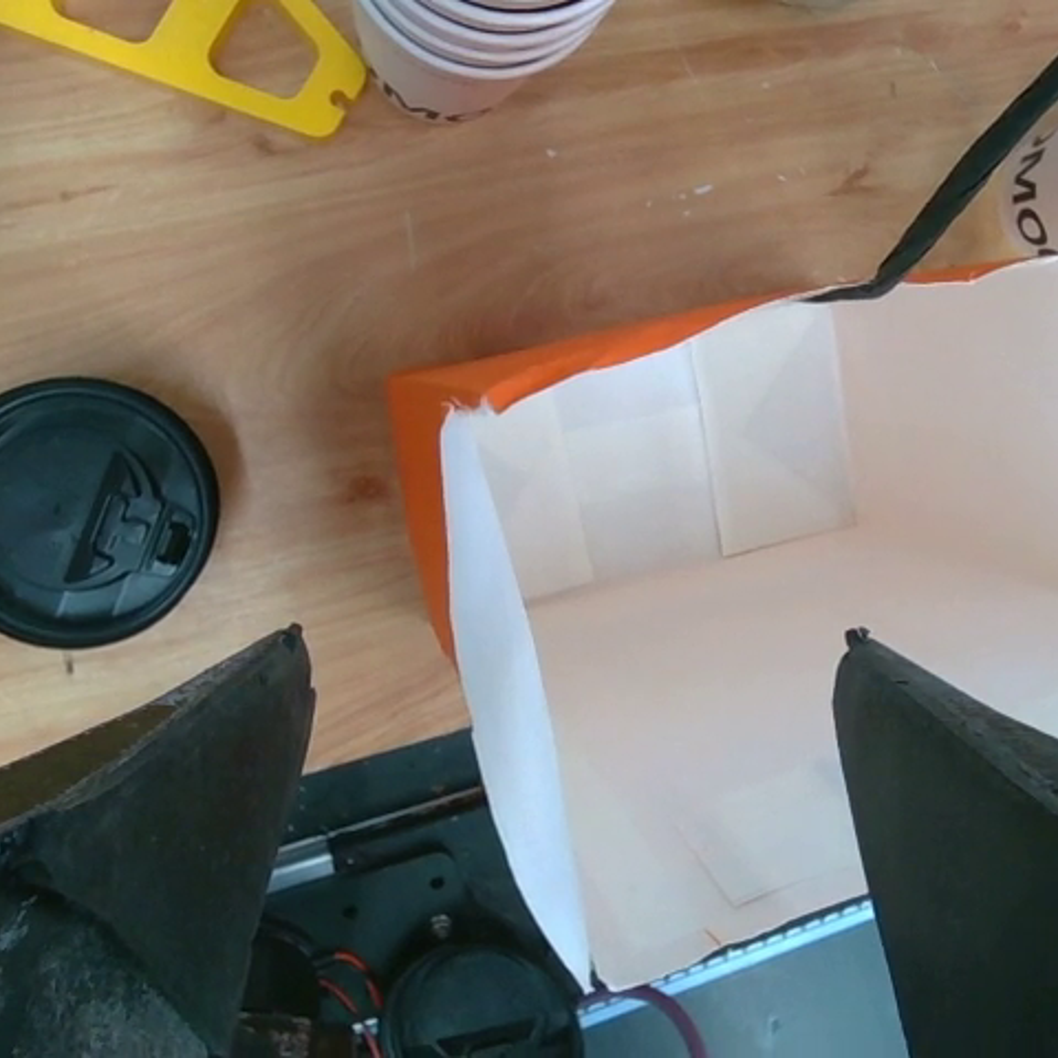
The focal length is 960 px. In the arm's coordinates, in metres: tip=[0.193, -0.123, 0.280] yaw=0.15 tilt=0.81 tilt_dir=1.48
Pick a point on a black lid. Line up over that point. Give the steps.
Black lid: pixel (73, 494)
Going straight down, the gripper lands at: (418, 508)
Offset right in the image ≈ -0.124 m
Offset up in the image ≈ 0.009 m
Image right, in the arm's axes = (cos(yaw), sin(yaw)) = (cos(0.15), sin(0.15)) = (0.989, 0.149)
Image up, in the arm's axes = (-sin(yaw), cos(yaw)) = (-0.149, 0.989)
Move = offset right × image right + offset up × image up = -0.124 × (0.989, 0.149) + 0.009 × (-0.149, 0.989) = (-0.124, -0.010) m
Target = tip + move = (0.193, -0.123) + (-0.124, -0.010) = (0.069, -0.133) m
Length of the move = √((-0.124)² + (-0.010)²) = 0.124 m
Lined up before moving (within 0.02 m)? 0.124 ≥ 0.02, so no
